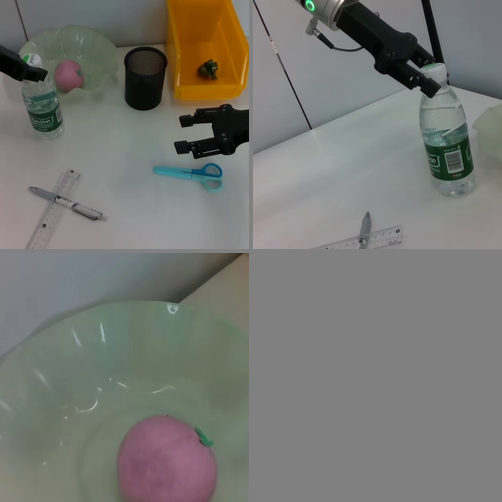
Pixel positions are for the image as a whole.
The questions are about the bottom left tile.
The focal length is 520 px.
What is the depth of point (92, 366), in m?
0.394
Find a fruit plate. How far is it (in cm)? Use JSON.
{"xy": [52, 368], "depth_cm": 37.6}
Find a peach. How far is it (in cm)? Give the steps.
Position in the image: (166, 469)
Opposite edges: (120, 446), (212, 493)
Size in the image = √((212 − 120)² + (493 − 446)²) = 103 px
Real size ≈ 6.4 cm
Depth = focal length × real size ÷ size in the image = 520 × 6.4 ÷ 103 = 32.3 cm
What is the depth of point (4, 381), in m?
0.352
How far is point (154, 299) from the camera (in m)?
0.468
